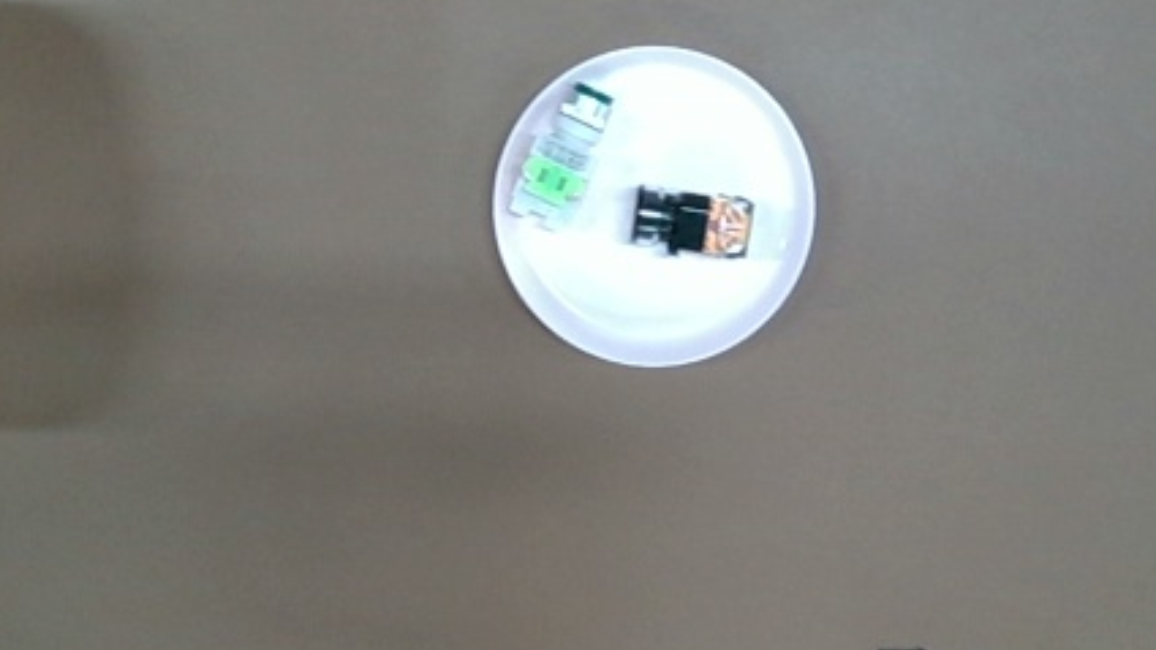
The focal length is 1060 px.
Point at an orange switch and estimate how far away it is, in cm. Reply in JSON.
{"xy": [692, 221], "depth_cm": 61.6}
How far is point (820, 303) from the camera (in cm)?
62.9
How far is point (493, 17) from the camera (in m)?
0.612
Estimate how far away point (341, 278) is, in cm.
63.2
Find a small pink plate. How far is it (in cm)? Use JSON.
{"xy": [656, 319], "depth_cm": 63.1}
